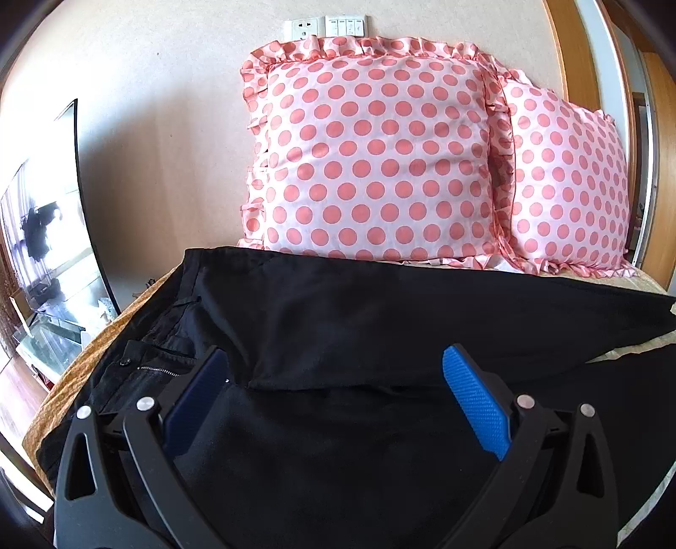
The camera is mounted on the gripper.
Measure how far the point at (483,360) and the point at (242,203) are from each other. I need it in centimeters. Just the number.
Answer: 52.0
Does the point at (208,464) fall at a range of less than 7.2 cm from the camera? (Y/N)
Answer: N
Range to the point at (168,101), in centimeters? Just the number.
Answer: 41.1
